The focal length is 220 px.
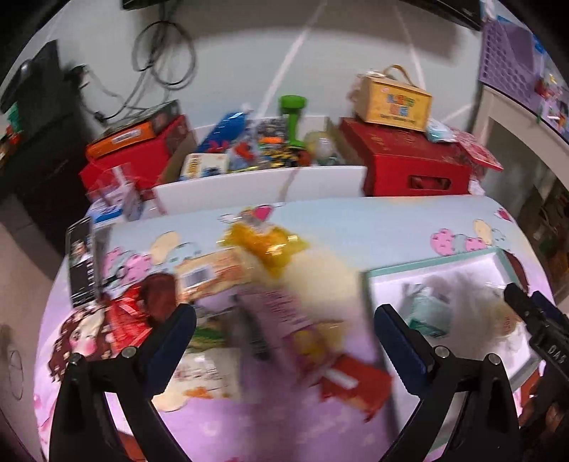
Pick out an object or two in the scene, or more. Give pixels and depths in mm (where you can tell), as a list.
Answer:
- red packet (356, 384): 157 mm
- pink packet (281, 306): 192 mm
- orange packet (213, 274): 243 mm
- yellow bag (270, 245): 267 mm
- phone (82, 263)

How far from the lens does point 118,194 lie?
41.9cm

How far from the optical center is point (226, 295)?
263 mm

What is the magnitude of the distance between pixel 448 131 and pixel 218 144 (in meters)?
0.66

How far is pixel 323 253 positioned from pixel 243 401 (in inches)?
8.47

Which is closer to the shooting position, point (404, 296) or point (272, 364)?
point (272, 364)

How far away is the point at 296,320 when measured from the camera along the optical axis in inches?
7.30

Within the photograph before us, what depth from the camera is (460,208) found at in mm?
350

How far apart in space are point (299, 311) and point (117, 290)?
0.28 metres

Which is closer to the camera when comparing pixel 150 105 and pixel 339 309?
pixel 339 309

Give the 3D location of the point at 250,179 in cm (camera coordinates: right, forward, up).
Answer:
(-5.8, 37.3, 11.5)

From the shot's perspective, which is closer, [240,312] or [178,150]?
[240,312]

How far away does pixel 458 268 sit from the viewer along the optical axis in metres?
0.26

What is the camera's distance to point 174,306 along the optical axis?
252 millimetres

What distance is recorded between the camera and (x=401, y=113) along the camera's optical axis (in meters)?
0.46

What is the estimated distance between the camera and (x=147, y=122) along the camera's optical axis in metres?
0.37

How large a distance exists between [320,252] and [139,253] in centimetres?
29.2

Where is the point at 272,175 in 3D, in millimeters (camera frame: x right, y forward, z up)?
(-19, 371, 122)
